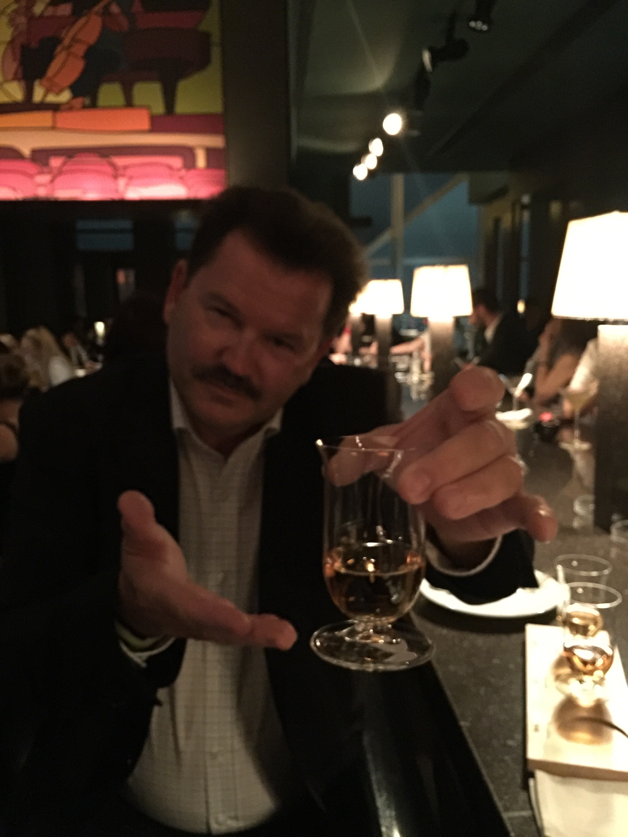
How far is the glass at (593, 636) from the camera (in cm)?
79.0
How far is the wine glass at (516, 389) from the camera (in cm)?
255.5
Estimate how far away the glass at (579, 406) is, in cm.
212.7
